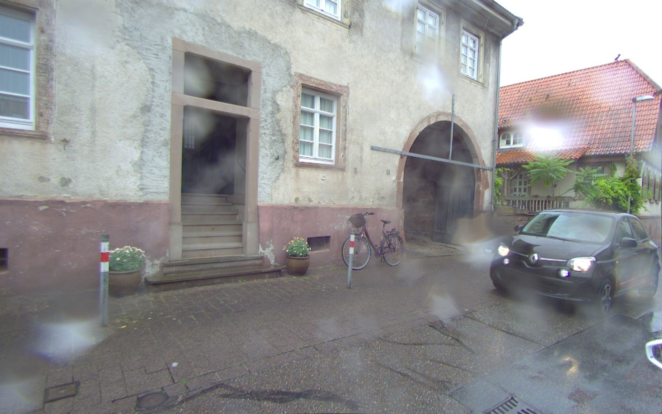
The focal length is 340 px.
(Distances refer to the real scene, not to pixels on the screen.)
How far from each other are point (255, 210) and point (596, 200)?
647 inches

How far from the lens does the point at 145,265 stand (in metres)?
5.07

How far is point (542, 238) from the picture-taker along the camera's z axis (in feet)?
18.1

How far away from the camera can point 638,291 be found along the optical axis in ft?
21.2

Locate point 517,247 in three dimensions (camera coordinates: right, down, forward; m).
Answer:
(3.10, 0.61, 5.72)

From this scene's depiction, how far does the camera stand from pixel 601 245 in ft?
16.9

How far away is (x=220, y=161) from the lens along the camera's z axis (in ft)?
25.0

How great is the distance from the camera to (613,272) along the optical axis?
515cm

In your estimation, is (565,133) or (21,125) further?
(565,133)

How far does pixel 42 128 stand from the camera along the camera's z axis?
4.37 meters

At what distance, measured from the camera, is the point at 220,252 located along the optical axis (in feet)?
19.9

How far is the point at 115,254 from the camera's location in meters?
4.60

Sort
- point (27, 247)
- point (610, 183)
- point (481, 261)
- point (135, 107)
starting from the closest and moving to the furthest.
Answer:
1. point (27, 247)
2. point (135, 107)
3. point (481, 261)
4. point (610, 183)

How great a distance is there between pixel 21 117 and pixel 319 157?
4.69 meters

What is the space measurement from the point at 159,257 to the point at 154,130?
1841 mm

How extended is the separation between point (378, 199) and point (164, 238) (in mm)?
4719

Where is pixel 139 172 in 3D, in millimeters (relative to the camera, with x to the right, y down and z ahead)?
(-2898, -528, 5069)

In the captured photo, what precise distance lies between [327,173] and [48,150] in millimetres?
4515

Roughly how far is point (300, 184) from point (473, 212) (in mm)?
6627

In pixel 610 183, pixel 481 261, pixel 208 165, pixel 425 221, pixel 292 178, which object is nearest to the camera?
pixel 292 178

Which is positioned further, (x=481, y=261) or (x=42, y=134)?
(x=481, y=261)

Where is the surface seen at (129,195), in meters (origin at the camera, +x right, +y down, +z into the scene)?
(-2.99, -0.20, 4.98)

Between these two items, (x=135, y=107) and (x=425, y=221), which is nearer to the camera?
(x=135, y=107)
